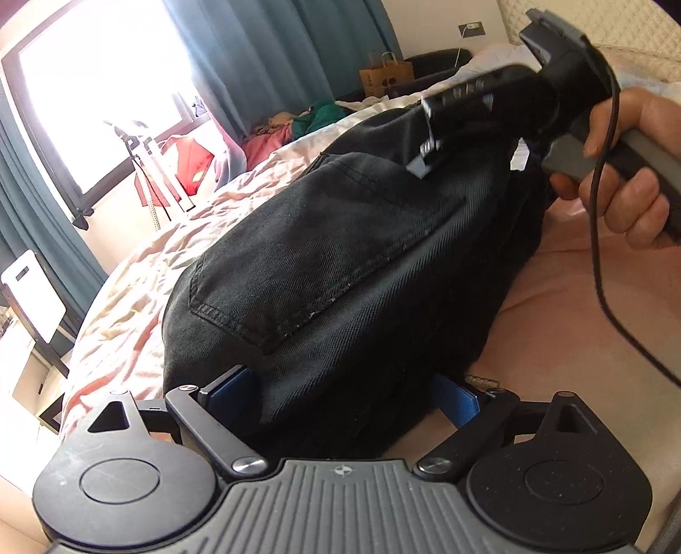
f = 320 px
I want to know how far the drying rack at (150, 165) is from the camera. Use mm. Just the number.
1026
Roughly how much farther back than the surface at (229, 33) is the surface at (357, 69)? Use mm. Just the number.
444
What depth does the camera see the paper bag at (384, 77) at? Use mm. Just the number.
1544
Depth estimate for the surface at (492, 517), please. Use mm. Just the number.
43
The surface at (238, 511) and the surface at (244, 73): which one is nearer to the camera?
surface at (238, 511)
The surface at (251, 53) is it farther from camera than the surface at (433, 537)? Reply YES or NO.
YES
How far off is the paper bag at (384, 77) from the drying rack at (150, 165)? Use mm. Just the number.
1352
